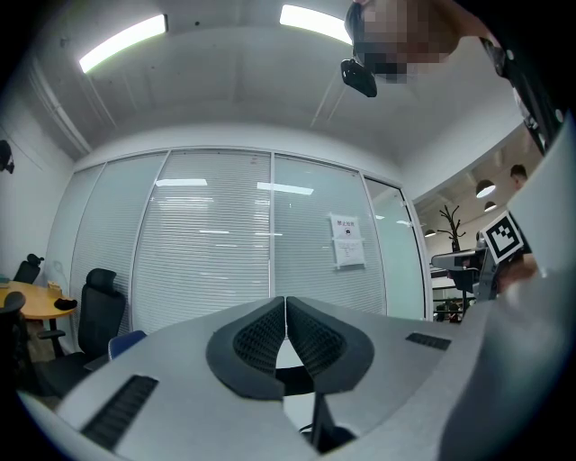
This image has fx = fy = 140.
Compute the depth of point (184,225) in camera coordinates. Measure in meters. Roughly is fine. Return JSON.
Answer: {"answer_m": 0.9}
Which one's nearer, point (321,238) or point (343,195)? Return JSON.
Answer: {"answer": "point (321,238)"}
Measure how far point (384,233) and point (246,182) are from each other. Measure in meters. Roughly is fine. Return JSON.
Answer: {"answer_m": 1.5}
